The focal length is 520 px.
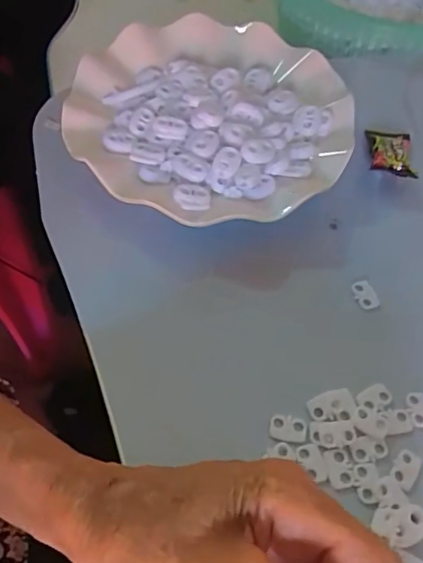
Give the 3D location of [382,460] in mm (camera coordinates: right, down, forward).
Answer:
(84, 87, 252)

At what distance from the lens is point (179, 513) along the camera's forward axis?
17.6 cm

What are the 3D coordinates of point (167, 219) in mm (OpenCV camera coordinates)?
(-25, -35, 298)

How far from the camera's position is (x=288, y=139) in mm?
334

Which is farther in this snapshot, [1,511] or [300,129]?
[300,129]

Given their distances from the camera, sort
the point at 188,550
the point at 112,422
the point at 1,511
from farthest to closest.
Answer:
the point at 112,422
the point at 1,511
the point at 188,550

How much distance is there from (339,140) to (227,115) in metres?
0.074

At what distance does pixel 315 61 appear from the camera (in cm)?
36.5

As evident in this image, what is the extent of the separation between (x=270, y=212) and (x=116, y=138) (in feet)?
0.364

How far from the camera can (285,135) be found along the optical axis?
1.092 feet

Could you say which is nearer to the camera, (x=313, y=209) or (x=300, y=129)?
(x=313, y=209)

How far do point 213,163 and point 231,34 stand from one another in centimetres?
15.0

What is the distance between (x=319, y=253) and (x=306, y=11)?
0.853ft

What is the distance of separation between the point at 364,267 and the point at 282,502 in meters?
0.182

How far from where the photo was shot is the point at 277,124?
0.334 metres

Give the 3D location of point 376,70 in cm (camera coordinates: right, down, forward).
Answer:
(12.9, -16.5, 41.2)

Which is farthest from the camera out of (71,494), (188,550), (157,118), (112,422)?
(157,118)

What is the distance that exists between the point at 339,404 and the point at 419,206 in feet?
0.513

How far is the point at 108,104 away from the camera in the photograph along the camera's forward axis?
35.2 centimetres

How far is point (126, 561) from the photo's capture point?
0.170 metres

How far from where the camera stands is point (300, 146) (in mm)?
333

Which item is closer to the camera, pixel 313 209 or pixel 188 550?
pixel 188 550

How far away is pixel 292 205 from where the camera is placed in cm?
30.6
